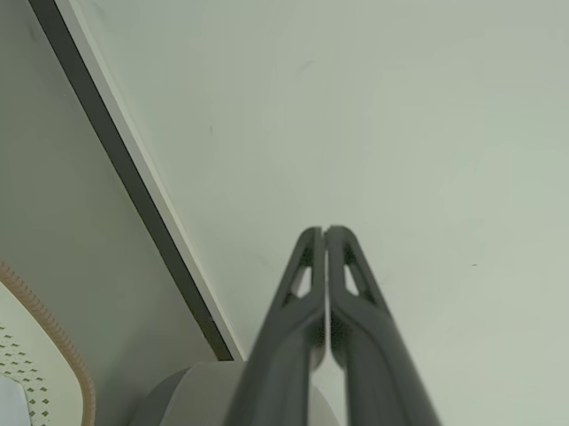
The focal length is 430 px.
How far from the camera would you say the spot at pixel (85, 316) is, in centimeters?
68.6

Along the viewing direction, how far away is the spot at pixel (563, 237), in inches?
27.3

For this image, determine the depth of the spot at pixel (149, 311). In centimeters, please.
83.7

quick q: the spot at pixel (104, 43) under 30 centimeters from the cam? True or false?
False

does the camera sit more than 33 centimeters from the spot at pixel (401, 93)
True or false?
True

